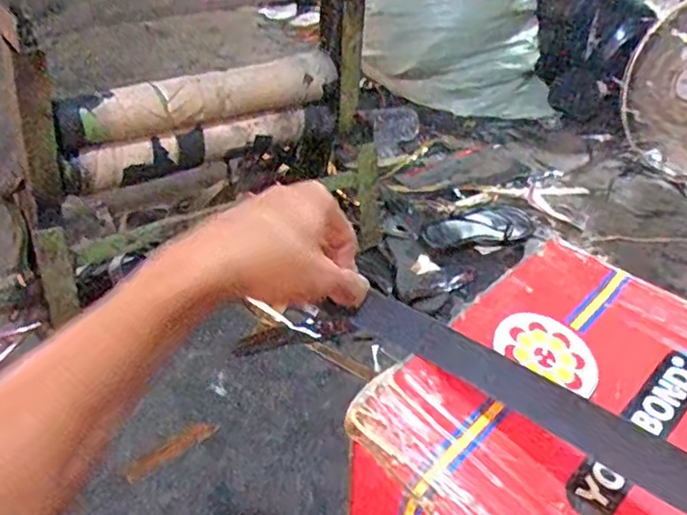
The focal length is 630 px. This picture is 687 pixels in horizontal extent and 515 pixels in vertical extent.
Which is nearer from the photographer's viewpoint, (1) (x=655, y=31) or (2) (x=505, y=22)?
(1) (x=655, y=31)

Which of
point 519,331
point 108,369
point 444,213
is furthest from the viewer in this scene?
point 444,213

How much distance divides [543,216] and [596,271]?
3.159 ft

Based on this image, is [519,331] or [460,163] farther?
[460,163]

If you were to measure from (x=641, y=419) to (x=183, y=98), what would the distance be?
797 mm

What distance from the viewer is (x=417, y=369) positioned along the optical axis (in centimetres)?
38.6

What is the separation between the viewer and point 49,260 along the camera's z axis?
100.1 centimetres

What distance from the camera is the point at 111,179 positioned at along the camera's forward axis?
98.3 centimetres

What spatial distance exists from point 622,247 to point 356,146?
0.604 metres

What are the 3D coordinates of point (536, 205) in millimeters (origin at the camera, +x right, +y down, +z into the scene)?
(427, -115, 1426)

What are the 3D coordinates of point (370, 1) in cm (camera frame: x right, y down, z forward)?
(7.4, -71.1, 174.8)

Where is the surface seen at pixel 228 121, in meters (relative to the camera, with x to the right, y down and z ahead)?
(-0.195, -0.229, 1.044)

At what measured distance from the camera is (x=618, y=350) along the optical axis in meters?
0.420

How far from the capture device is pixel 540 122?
180.2 cm

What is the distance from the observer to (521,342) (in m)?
0.413

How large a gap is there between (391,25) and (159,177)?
1024 millimetres

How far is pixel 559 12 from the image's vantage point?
183.1 cm

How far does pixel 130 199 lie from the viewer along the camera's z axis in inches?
40.62

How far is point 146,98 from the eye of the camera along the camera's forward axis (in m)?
0.944

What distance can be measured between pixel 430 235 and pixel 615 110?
836 millimetres

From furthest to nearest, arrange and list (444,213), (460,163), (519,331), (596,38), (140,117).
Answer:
1. (596,38)
2. (460,163)
3. (444,213)
4. (140,117)
5. (519,331)

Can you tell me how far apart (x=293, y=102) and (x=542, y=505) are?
34.56 inches

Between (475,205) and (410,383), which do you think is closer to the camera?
(410,383)
